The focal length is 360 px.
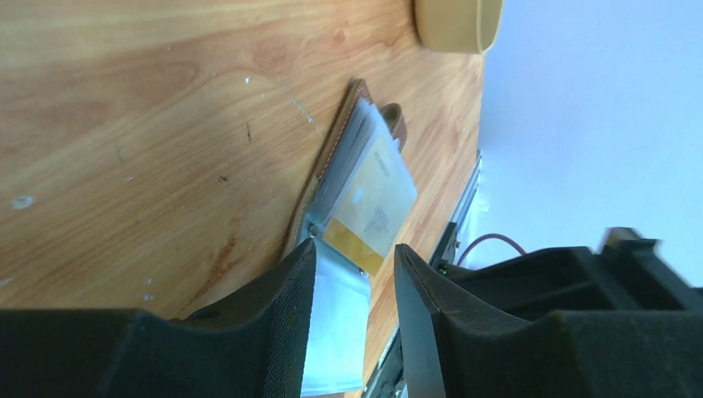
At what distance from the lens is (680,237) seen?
564mm

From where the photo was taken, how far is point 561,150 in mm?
588

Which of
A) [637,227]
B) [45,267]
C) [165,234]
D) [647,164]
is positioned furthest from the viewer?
[637,227]

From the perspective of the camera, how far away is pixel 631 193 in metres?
0.57

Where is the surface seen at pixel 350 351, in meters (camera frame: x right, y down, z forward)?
(-0.001, 0.083, 0.193)

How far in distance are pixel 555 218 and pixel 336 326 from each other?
61.3cm

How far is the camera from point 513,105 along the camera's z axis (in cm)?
58.5

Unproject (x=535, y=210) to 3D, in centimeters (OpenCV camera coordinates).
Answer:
(34.7, 2.2, 66.7)

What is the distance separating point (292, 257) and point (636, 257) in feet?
0.45

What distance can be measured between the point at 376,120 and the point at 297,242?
6.6 cm

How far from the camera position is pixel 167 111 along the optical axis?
0.10 metres

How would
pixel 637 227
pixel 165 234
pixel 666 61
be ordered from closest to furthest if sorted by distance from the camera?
1. pixel 165 234
2. pixel 666 61
3. pixel 637 227

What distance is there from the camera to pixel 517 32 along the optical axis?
1.718 ft

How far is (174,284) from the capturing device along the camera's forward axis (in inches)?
4.26

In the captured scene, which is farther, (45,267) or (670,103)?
(670,103)

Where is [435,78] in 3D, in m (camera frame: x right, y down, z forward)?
(0.072, -0.103, 0.307)

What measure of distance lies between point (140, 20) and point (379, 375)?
31.7cm

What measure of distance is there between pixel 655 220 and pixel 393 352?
520mm

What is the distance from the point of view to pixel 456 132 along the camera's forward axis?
1.400 feet

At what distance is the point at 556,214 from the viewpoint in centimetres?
64.9

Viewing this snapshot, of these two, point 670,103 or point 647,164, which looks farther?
point 647,164

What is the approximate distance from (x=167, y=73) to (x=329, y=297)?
0.12 metres

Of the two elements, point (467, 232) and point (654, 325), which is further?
point (467, 232)
